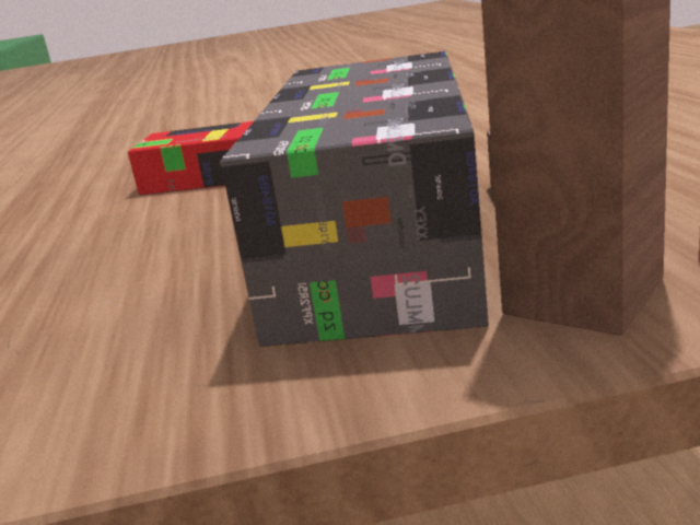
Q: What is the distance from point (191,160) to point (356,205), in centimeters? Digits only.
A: 25.8
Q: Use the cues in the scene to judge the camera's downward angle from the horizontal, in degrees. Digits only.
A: 23
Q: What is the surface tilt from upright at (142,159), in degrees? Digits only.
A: 0
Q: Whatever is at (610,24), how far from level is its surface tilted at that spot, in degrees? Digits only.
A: 90
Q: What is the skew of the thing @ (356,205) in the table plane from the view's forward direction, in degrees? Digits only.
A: 7
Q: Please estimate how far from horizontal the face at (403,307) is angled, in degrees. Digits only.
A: 90
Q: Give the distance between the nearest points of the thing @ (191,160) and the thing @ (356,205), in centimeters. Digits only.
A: 5.9
